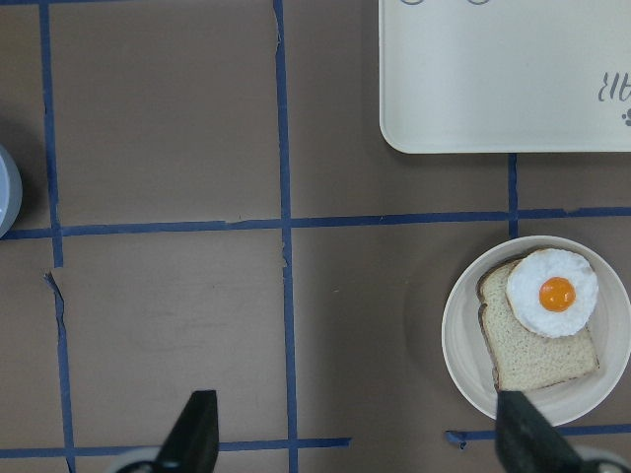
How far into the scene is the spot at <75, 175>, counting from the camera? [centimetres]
48.0 centimetres
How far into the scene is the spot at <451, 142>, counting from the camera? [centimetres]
48.1 centimetres
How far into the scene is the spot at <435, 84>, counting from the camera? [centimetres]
47.8 centimetres
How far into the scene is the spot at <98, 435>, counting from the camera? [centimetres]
49.4 centimetres
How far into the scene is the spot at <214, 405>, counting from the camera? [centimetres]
14.2 centimetres
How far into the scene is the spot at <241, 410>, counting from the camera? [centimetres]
49.5 centimetres
